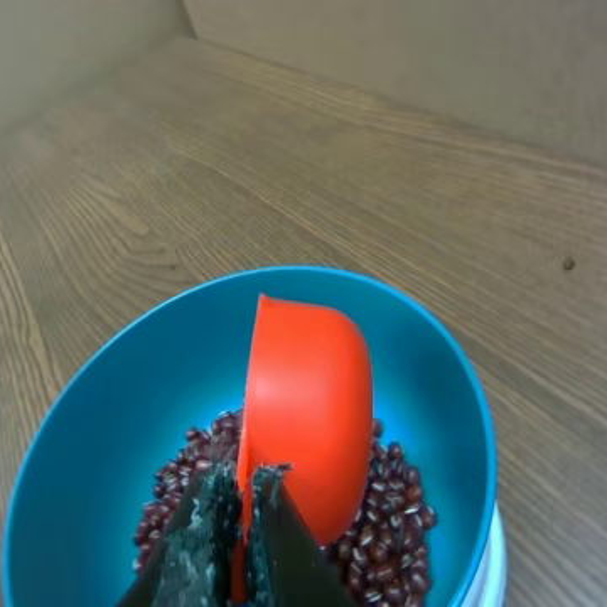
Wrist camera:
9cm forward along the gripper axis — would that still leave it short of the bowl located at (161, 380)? yep
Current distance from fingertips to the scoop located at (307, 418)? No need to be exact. ~0.03m
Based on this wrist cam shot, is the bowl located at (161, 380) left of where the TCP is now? yep
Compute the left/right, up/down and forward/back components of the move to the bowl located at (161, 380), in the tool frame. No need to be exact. 0.04m to the left, 0.07m down, 0.14m forward
